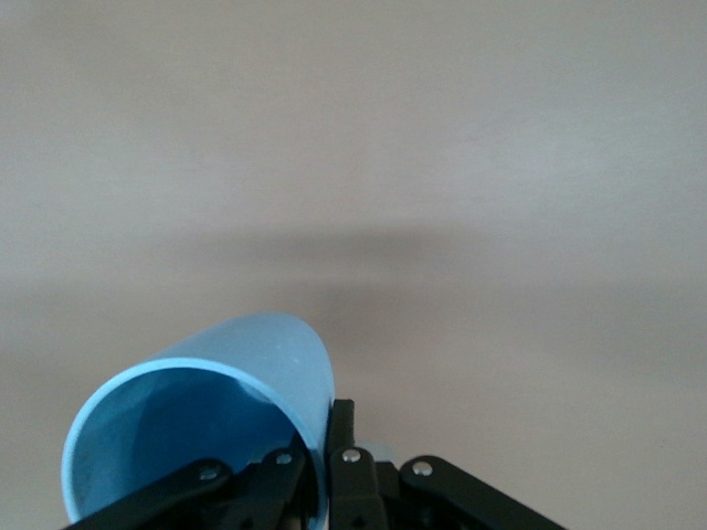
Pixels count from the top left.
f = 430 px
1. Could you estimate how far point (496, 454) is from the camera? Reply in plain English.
Point (496, 454) has a depth from the camera of 410 mm.
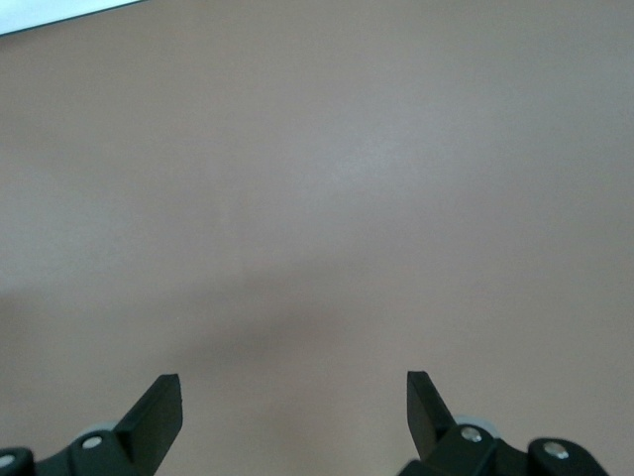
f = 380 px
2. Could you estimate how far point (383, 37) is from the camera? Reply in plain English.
Point (383, 37) has a depth from the camera of 594 mm.
